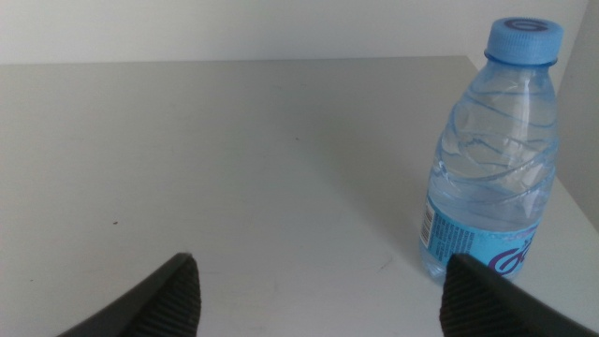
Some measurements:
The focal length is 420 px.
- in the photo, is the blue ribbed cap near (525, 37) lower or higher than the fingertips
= higher
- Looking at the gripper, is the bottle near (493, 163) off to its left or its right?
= right
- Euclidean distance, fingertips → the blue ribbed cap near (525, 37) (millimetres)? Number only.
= 148
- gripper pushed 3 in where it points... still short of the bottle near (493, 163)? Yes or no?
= yes
